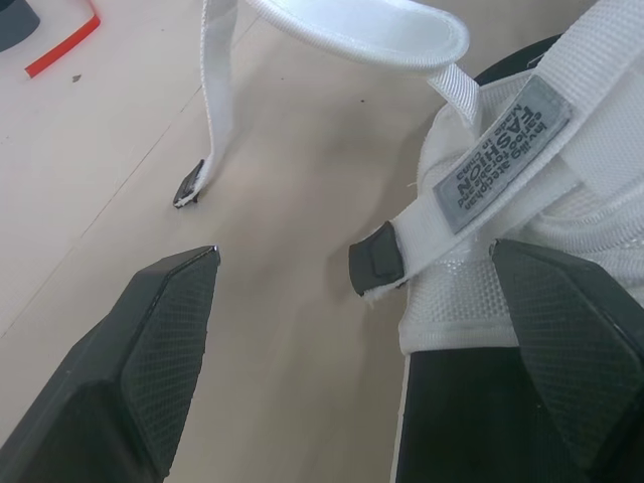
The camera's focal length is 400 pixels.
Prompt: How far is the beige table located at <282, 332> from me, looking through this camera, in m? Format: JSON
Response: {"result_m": 0.133}

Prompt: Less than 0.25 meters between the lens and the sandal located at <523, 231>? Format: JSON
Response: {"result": true}

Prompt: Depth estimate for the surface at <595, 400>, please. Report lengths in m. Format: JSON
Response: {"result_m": 0.064}

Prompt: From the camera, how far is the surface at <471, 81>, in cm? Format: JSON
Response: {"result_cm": 11.8}

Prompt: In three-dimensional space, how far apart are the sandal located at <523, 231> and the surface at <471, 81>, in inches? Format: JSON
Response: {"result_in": 1.9}

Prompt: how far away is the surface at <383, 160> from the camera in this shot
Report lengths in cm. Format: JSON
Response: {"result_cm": 17.2}

